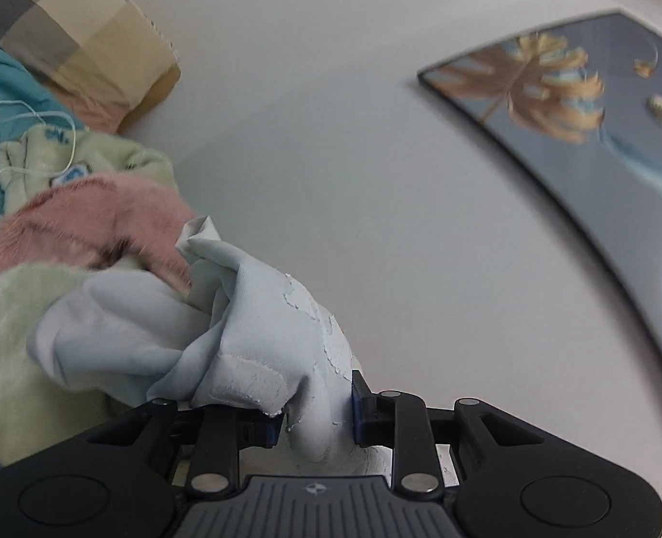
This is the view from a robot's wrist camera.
Prompt: Could you check which is nearer to the camera, point (x=361, y=308) or the white wall at (x=362, y=125)?
[a] the white wall at (x=362, y=125)
[b] point (x=361, y=308)
Response: b

Prompt: I'm trying to tell which is farther from the camera, the checked pillow at (x=72, y=39) or the pink fluffy blanket at (x=87, y=216).
[a] the checked pillow
[b] the pink fluffy blanket
Response: a

Prompt: In the actual world, the pink fluffy blanket at (x=87, y=216) is how far from the white wall at (x=362, y=125)?
[a] 67 centimeters
[b] 112 centimeters
Response: a

Prompt: From the viewpoint of this shot, is point (x=109, y=461) under 2.4 centimeters away?
[a] No
[b] Yes
Response: a

